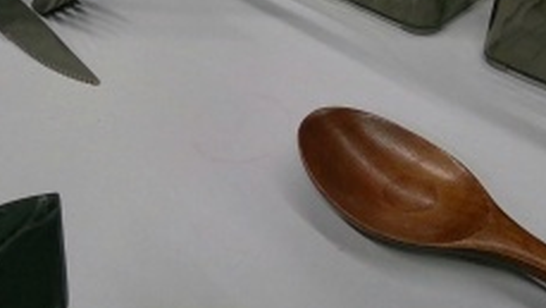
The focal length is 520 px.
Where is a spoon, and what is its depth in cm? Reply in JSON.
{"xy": [403, 192], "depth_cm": 15.7}
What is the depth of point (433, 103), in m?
0.198
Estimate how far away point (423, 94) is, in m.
0.202
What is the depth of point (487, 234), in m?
0.146
